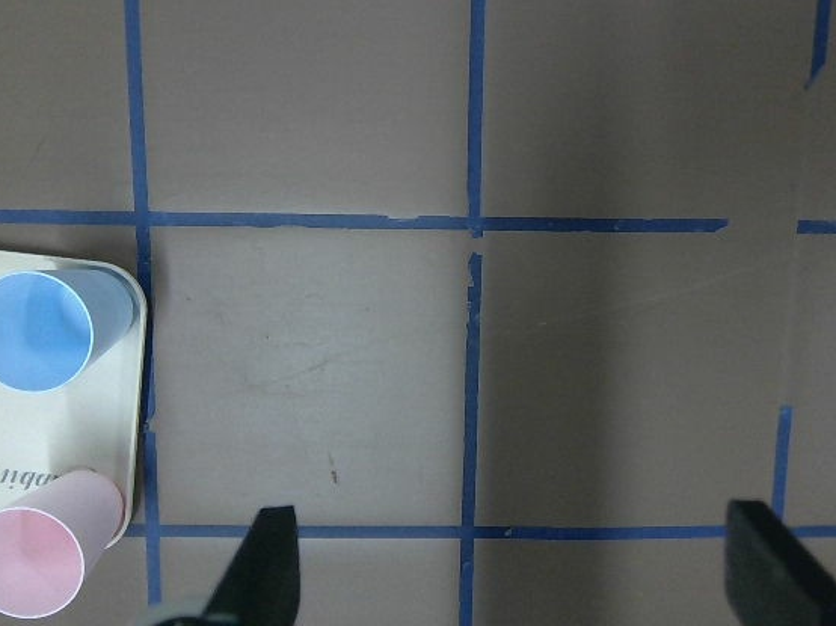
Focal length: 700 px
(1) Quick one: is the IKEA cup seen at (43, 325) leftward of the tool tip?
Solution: yes
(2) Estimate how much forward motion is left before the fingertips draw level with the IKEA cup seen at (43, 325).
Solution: The IKEA cup seen at (43, 325): 32.1 centimetres.
